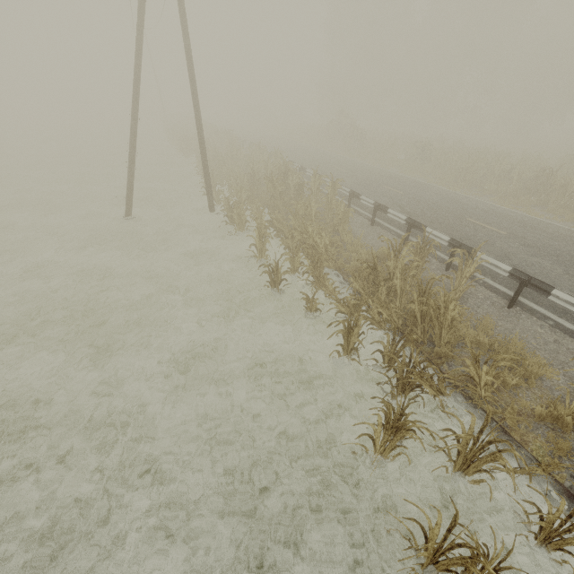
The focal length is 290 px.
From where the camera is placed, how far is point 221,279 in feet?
32.8

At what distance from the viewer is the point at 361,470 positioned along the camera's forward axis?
4938mm

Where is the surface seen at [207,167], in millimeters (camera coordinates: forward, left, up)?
(12898, 3567, 5381)

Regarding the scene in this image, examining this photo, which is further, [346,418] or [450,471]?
[346,418]

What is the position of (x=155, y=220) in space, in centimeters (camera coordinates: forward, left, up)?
(1419, 650, 330)

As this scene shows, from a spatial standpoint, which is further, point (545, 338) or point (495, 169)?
point (495, 169)

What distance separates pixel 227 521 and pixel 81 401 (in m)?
3.91

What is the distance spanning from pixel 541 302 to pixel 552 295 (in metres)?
0.81

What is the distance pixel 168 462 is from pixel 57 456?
6.38 feet

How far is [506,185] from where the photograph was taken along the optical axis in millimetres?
16953

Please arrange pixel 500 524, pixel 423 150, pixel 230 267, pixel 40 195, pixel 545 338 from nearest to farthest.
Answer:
1. pixel 500 524
2. pixel 545 338
3. pixel 230 267
4. pixel 40 195
5. pixel 423 150

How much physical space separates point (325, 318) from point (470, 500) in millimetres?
4847

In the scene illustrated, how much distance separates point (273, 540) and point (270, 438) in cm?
149

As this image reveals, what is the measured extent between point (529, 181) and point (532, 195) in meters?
0.94

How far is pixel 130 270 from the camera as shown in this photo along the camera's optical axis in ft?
33.8

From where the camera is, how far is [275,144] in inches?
1211

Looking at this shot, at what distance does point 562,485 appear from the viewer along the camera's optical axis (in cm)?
428

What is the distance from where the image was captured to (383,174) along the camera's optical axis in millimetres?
19844

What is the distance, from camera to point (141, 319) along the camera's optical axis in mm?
8109

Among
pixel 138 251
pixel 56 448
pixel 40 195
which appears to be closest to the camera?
pixel 56 448

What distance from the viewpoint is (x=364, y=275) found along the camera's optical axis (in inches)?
290
